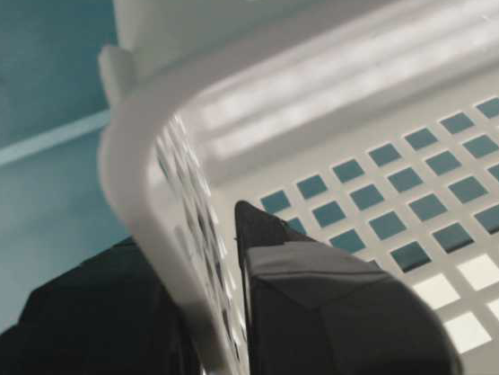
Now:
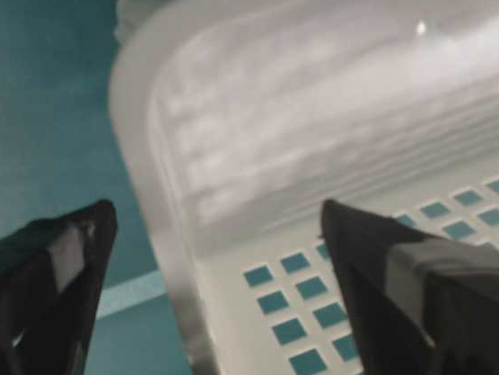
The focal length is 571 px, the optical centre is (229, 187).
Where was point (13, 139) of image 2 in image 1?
[71, 34]
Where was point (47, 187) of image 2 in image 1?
[86, 57]
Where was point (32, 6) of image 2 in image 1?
out of view
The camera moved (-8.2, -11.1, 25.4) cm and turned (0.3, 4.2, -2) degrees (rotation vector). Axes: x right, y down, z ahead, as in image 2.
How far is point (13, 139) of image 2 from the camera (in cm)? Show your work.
Match in image 1: (71, 34)
Lens distortion: small
Corrected for the turn = (71, 34) rotated by (-0.3, -4.2, 2) degrees = (31, 27)
Parallax in y = 27 - 139 = -112 px
Pixels from centre = 27 - 187 = -160 px
Depth = (focal length * move down - pixels from centre * move ahead) / parallax = (571 * (-11.1) - (-160) * 25.4) / (-112) = (-6338.1 - (-4064)) / (-112) = -2274.1 / (-112) = 20.3 cm
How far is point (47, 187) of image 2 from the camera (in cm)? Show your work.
Match in image 1: (86, 57)
Lens distortion: small
Corrected for the turn = (86, 57) rotated by (-0.3, -4.2, 2) degrees = (46, 52)
Parallax in y = 52 - 187 = -135 px
Pixels from centre = 52 - 187 = -135 px
Depth = (focal length * move down - pixels from centre * move ahead) / parallax = (571 * (-11.1) - (-135) * 25.4) / (-135) = (-6338.1 - (-3429)) / (-135) = -2909.1 / (-135) = 21.5 cm
